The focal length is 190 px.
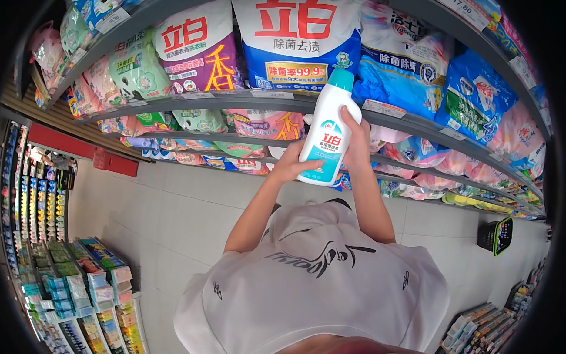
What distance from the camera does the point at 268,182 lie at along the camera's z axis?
416 millimetres

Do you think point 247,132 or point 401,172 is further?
point 401,172

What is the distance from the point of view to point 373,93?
1.212 ft

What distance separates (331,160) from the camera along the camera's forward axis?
1.228 feet

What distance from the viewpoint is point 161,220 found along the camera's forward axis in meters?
1.682

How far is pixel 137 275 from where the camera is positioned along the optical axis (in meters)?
1.689

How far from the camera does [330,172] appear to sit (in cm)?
39.3

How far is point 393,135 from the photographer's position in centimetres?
45.5

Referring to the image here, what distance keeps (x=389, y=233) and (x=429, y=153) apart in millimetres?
411

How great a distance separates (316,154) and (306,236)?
0.182 meters

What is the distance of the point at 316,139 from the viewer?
35.1 cm

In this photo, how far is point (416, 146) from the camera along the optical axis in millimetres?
514

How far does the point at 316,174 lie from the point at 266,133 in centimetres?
30.6

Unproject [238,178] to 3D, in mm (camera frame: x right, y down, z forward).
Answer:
(-440, 18, 1817)

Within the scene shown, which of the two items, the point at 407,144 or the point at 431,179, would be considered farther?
the point at 431,179

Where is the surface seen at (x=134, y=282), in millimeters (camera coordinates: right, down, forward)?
(-2048, 1459, 1652)

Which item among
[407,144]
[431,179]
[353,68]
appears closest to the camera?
[353,68]

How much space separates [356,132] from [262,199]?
0.249m

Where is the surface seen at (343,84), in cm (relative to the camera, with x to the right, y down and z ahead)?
(11.3, -17.1, 30.1)

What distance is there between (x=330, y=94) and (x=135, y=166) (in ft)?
7.869

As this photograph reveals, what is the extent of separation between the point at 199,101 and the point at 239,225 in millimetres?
378

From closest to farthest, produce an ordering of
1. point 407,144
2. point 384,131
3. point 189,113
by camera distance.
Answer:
1. point 384,131
2. point 407,144
3. point 189,113

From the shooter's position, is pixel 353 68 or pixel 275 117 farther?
pixel 275 117
